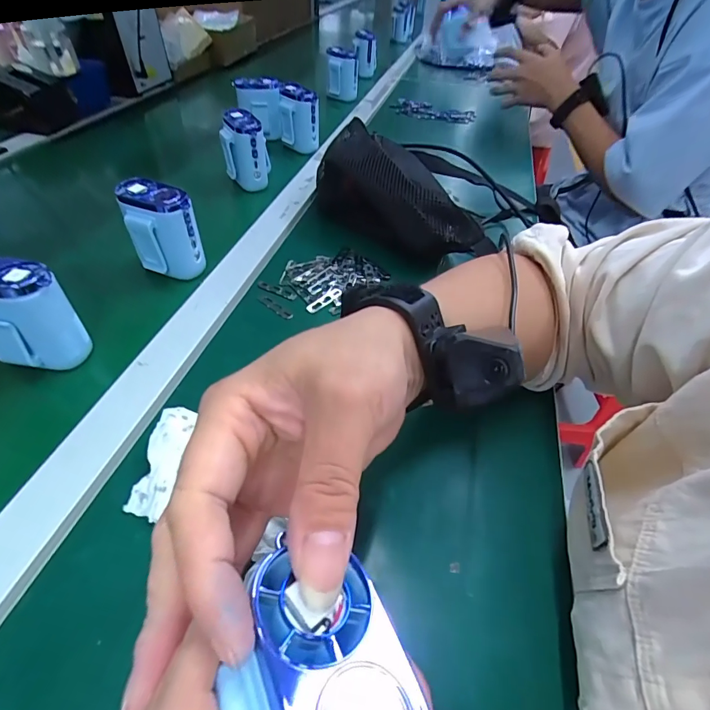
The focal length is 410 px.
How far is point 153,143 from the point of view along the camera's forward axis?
0.856 meters

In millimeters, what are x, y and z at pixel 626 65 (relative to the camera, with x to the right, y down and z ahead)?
(446, -477, 675)

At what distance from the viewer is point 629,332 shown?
0.767 ft

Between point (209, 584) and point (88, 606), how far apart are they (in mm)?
173

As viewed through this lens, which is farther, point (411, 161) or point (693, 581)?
point (411, 161)

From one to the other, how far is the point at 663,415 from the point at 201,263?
15.77 inches

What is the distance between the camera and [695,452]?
193 millimetres

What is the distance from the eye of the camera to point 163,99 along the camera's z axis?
33.34 inches

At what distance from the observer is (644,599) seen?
16.7cm

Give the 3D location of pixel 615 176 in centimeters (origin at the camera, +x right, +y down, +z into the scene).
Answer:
(41.8, -28.7, 65.8)

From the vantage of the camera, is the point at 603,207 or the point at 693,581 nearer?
the point at 693,581

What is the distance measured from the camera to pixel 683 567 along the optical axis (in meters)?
0.158

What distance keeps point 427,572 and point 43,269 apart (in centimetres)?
33.2

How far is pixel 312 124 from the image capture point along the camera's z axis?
640 millimetres

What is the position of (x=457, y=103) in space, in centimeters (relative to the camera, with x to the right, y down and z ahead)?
(26.9, -65.6, 107.2)

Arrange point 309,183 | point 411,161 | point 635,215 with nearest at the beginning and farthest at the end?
point 411,161, point 309,183, point 635,215

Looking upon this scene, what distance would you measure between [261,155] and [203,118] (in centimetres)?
56.9

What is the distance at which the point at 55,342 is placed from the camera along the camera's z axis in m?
0.316

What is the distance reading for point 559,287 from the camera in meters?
0.276

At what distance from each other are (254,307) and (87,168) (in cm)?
58.5

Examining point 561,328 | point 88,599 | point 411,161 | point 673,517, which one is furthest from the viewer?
point 411,161

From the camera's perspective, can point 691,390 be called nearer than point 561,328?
Yes

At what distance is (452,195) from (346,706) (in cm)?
57.5
